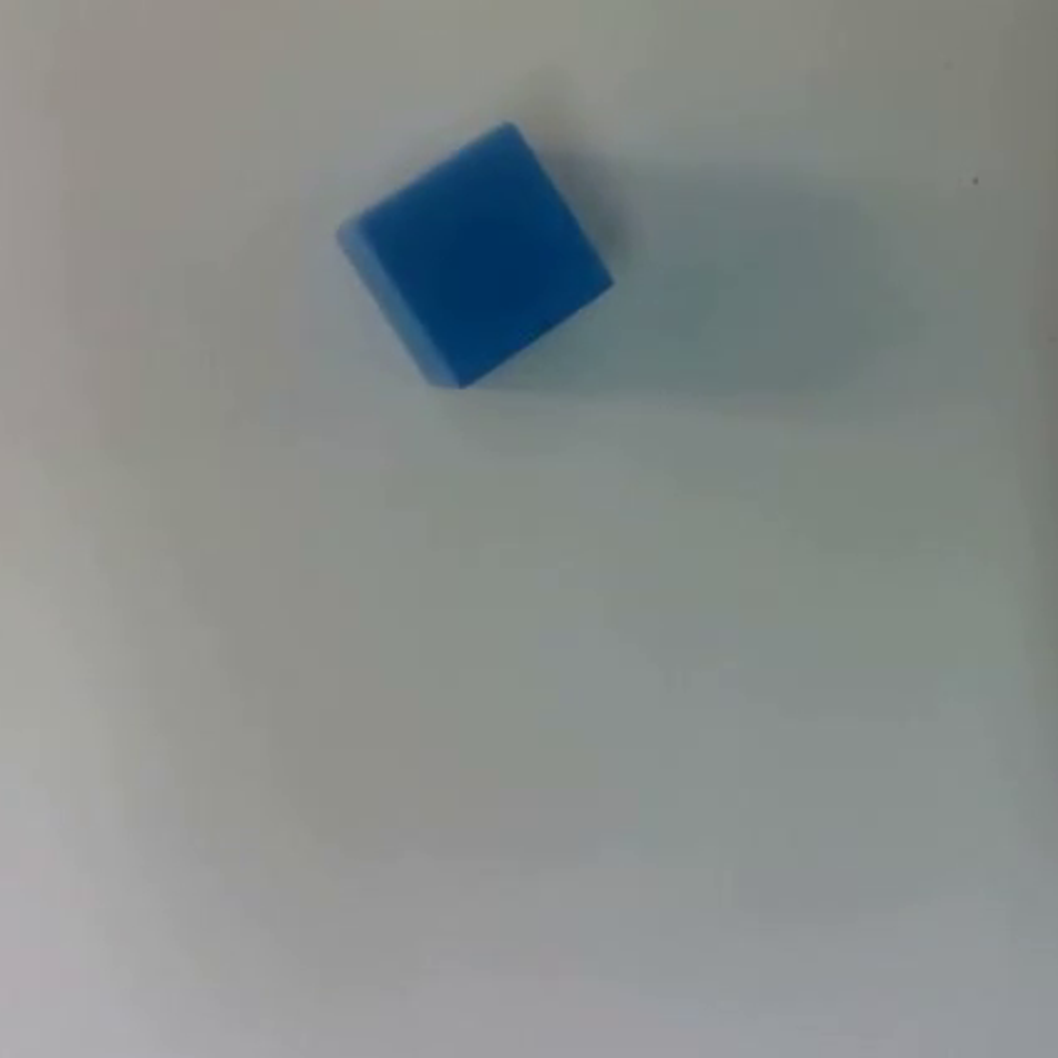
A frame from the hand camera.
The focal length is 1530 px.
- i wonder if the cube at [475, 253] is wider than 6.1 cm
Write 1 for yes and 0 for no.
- 0
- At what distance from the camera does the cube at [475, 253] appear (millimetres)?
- 242 mm
